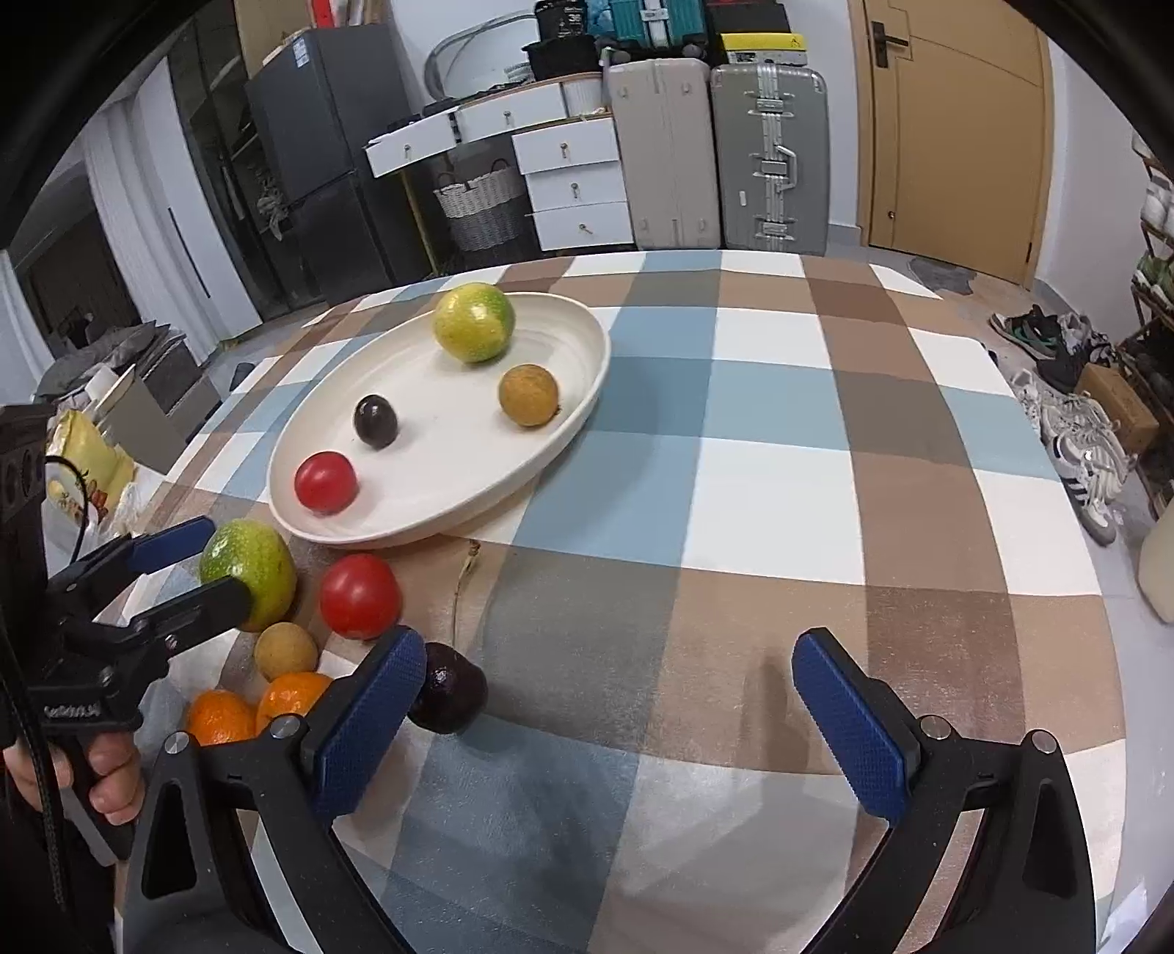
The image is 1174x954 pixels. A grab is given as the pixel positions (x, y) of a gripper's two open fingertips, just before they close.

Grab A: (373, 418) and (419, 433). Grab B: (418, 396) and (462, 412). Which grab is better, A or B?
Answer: A

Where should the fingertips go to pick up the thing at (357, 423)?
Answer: [[350, 459], [418, 412]]

